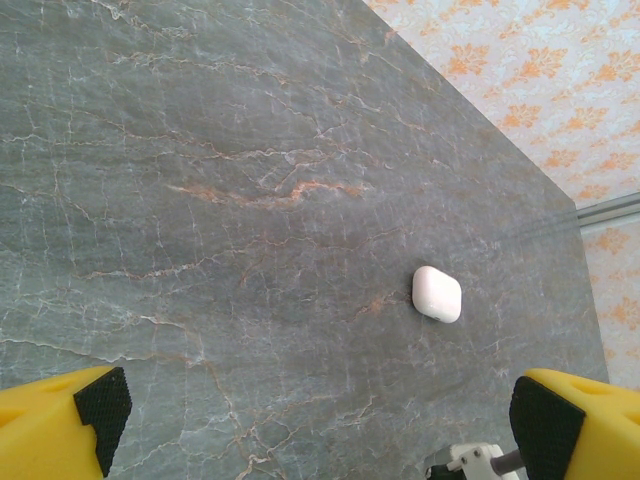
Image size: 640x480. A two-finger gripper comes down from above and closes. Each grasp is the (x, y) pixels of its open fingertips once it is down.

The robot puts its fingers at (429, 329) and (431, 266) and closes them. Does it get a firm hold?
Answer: Yes

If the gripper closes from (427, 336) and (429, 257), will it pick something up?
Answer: Yes

